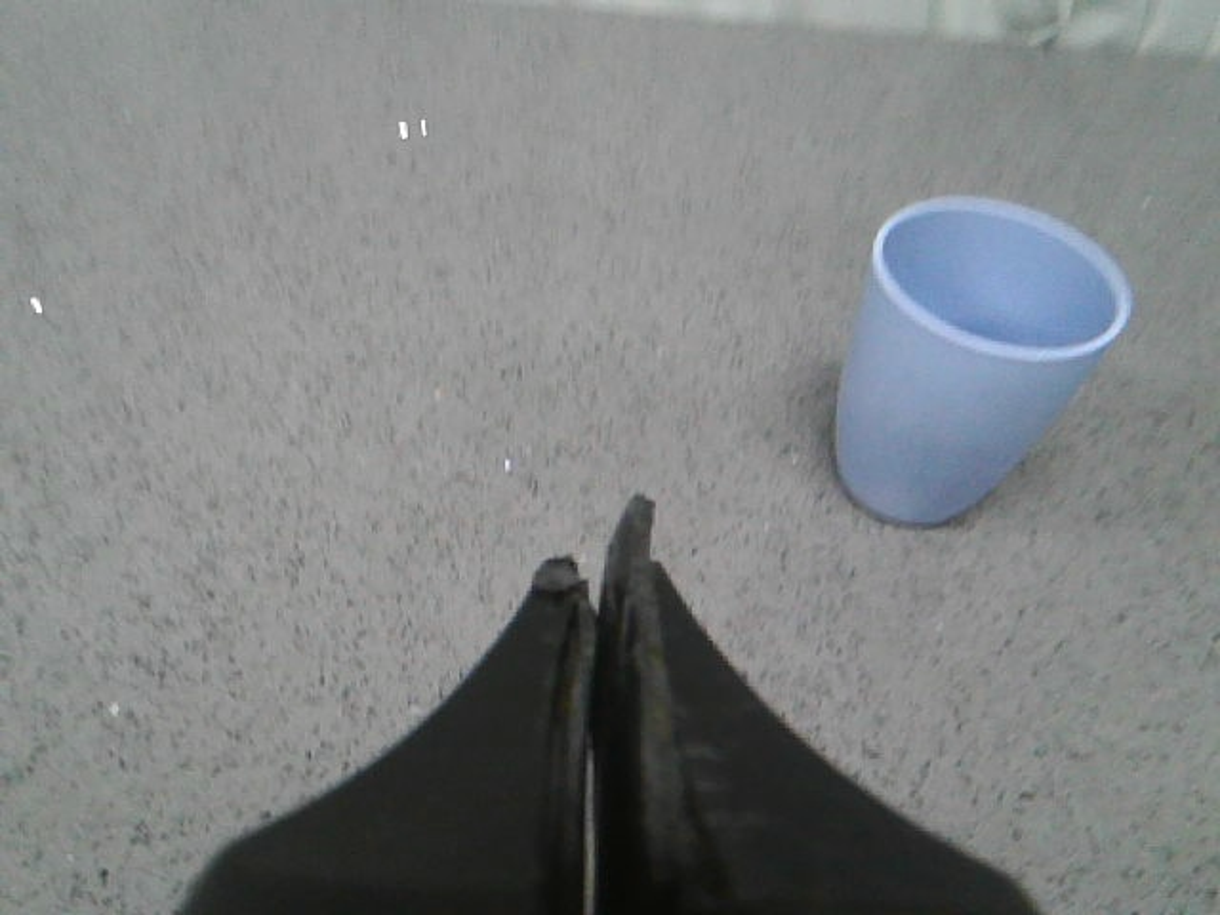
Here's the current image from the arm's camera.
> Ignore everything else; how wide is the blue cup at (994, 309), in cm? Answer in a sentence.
Width-wise, the blue cup at (994, 309) comes in at 7.1 cm.
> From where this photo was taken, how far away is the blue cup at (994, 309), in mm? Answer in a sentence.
The blue cup at (994, 309) is at a depth of 342 mm.
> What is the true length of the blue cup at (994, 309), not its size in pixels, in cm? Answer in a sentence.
The object referred to as the blue cup at (994, 309) is roughly 11.8 cm long.
